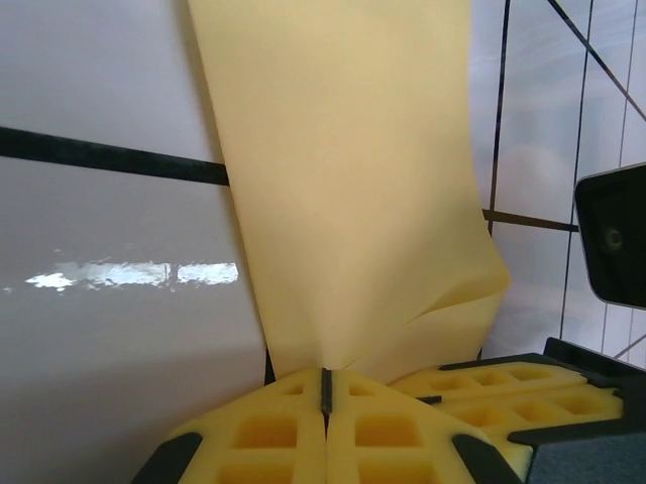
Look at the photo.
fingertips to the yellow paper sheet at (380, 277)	1.3 in
